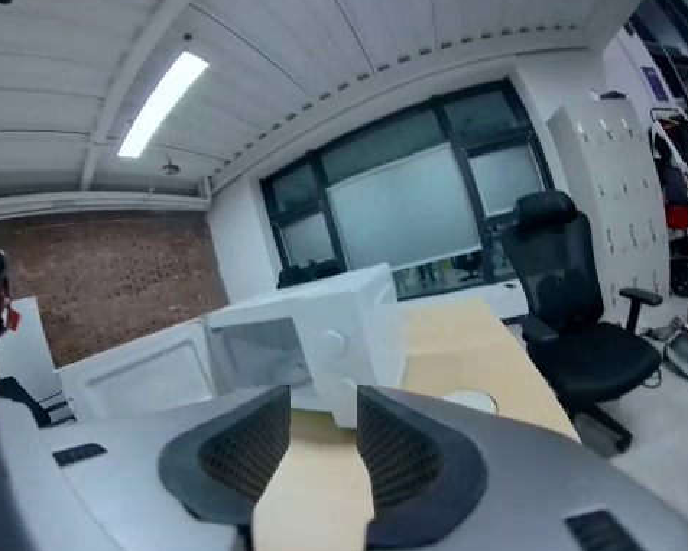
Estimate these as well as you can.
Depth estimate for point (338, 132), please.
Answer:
250.1cm
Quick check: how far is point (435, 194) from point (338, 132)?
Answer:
143.1cm
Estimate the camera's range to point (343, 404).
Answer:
34.2cm
